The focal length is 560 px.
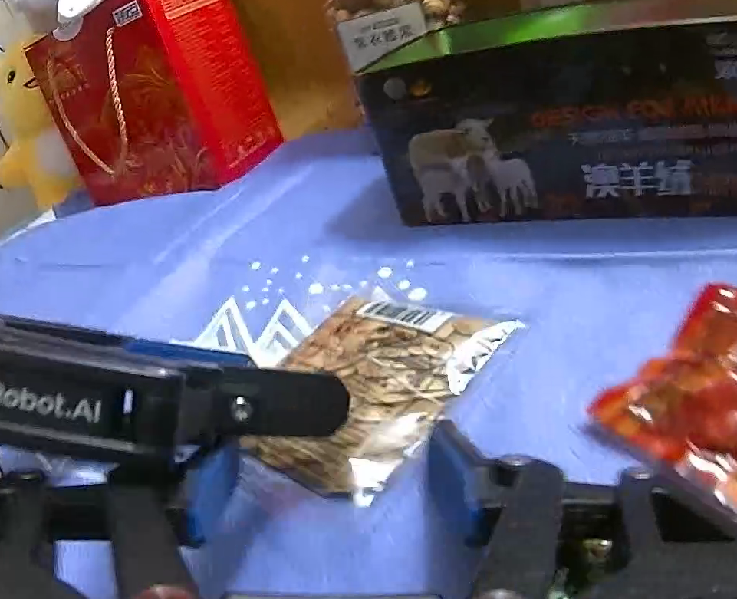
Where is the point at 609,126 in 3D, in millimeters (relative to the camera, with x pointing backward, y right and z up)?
(-224, 105, 74)

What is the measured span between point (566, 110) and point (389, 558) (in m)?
0.192

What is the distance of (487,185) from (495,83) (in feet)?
0.171

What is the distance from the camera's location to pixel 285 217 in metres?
0.357

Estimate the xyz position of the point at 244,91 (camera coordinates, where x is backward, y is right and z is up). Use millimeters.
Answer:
(-498, -113, 193)

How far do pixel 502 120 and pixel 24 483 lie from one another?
0.234 meters

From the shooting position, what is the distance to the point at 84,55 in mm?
454

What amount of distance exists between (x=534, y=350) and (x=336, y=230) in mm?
160

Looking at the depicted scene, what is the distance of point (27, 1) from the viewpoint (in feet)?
1.456

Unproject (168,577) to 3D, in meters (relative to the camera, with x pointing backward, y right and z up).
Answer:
(-0.061, -0.024, -0.034)

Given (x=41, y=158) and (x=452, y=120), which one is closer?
(x=452, y=120)

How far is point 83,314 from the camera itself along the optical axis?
1.123ft

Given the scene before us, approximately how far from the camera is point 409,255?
275 millimetres

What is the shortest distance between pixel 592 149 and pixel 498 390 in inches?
4.82

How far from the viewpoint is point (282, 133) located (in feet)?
1.885

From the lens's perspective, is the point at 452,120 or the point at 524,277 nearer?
the point at 524,277

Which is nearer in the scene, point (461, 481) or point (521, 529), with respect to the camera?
point (521, 529)

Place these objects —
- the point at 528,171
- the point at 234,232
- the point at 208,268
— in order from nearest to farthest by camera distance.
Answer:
1. the point at 528,171
2. the point at 208,268
3. the point at 234,232

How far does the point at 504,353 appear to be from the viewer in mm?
196

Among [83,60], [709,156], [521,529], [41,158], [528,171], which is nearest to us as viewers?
[521,529]

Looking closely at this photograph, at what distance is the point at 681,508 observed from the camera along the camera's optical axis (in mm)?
77

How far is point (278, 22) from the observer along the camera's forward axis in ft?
1.659

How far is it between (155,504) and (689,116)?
0.767 ft
